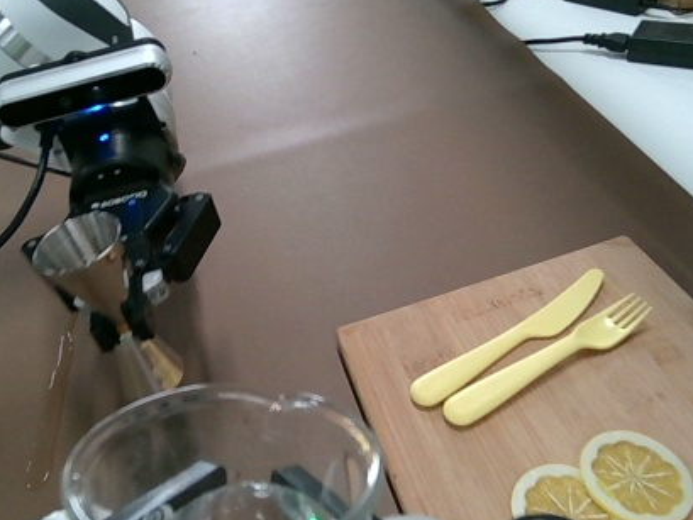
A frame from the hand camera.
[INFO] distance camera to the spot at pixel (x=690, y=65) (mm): 715
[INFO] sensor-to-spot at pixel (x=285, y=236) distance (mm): 603
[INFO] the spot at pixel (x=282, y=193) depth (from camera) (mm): 653
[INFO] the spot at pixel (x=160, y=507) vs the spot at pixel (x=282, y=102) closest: spot at pixel (x=160, y=507)
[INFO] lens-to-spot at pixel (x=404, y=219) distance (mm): 596
